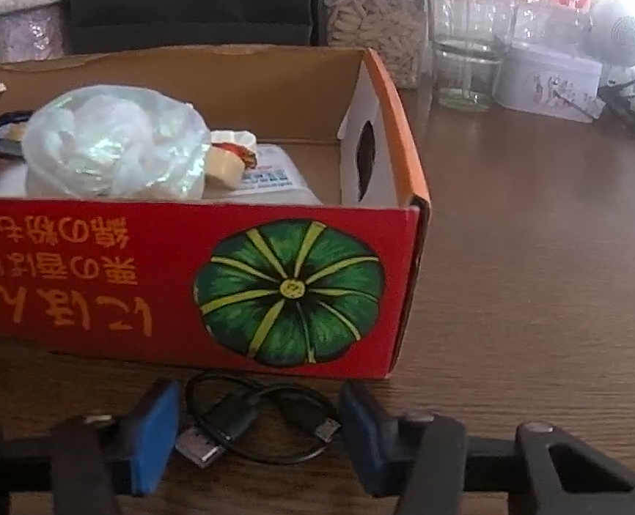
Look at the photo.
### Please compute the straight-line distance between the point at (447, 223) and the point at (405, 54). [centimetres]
28.4cm

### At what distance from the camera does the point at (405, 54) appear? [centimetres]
51.5cm

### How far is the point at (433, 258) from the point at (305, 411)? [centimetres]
12.1cm

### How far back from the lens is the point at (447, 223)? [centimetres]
29.9cm

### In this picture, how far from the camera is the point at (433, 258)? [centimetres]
26.9cm

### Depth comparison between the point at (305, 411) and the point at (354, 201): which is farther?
the point at (354, 201)

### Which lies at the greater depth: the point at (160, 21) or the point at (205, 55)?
the point at (160, 21)

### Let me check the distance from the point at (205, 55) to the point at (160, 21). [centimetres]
20.5cm

